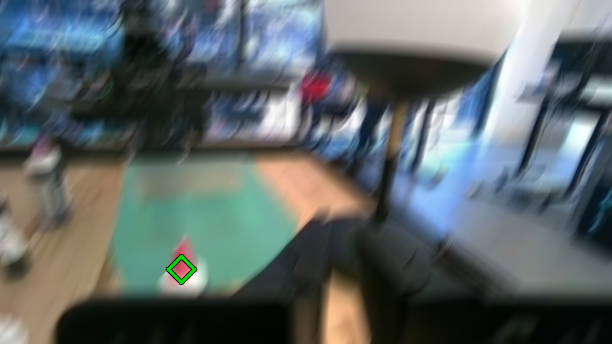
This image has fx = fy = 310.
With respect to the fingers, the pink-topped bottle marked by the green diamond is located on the left.
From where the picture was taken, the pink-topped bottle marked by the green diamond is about 21 cm away.
